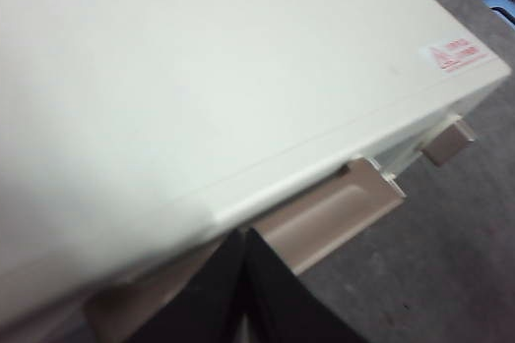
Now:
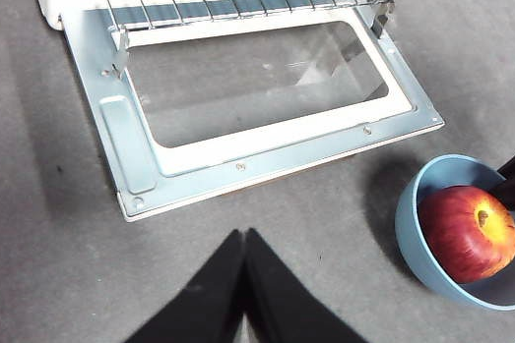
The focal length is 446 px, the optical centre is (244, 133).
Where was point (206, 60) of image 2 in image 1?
out of view
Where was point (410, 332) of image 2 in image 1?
out of view
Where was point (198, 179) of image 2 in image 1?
out of view
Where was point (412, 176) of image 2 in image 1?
out of view
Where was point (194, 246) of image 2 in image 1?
out of view
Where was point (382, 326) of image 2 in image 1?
out of view
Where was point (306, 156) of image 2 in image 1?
out of view
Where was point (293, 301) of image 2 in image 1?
on the gripper
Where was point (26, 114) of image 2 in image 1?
out of view
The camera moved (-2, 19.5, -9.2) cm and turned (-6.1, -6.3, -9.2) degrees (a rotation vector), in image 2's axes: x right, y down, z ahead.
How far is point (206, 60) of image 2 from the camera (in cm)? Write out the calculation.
In image 1: out of view, so can't triangulate
Depth ≈ 41.0 cm
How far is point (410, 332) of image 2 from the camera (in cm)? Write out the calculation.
In image 1: out of view, so can't triangulate
Depth ≈ 34.8 cm
